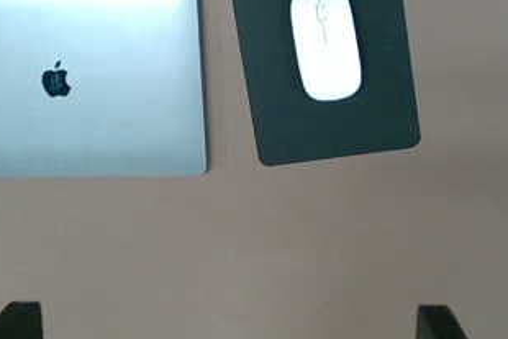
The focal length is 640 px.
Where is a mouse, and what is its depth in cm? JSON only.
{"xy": [320, 9], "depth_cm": 60.5}
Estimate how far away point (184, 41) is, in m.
0.629
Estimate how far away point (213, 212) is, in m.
0.668
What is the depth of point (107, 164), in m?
0.662
